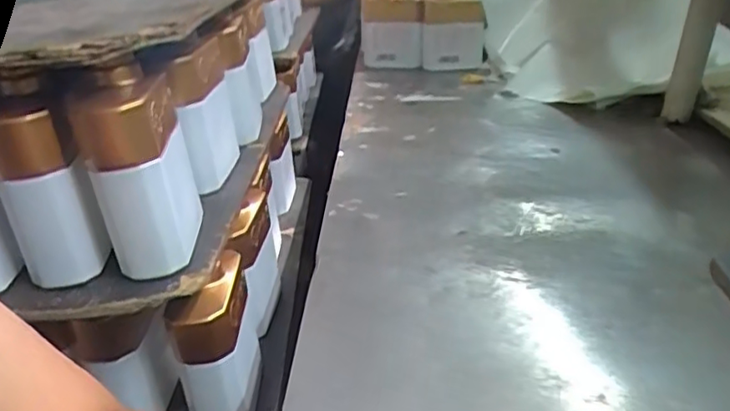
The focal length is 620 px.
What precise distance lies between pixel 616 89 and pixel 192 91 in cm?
42.1

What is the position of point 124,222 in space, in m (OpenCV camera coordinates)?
(-0.175, 0.012, 0.452)

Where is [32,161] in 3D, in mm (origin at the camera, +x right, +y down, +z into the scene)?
(-227, -30, 424)

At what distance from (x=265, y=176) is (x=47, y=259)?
0.309 m

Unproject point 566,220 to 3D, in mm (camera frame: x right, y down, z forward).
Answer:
(189, 14, 583)

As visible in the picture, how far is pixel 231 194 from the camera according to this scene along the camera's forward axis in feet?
1.955

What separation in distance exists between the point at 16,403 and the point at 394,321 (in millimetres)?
287

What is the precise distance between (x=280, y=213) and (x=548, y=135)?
36.4 cm

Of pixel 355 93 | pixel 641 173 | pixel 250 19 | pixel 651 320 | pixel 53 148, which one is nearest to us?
pixel 53 148

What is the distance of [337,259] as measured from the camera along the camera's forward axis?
56.8cm

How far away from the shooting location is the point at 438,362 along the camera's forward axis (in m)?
0.431

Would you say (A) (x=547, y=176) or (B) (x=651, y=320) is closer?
(B) (x=651, y=320)

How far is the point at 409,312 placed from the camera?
48.2 cm

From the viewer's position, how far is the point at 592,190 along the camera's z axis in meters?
0.621

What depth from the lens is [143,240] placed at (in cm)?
45.6

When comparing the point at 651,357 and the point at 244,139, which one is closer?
the point at 651,357

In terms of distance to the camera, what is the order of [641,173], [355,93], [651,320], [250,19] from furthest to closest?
[355,93], [250,19], [641,173], [651,320]

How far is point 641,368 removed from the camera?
43.2 cm

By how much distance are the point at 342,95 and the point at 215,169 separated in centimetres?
61.6

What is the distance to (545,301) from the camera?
19.33 inches

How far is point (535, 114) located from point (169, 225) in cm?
42.5

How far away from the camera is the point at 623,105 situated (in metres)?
0.667

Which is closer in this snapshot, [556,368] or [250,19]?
[556,368]
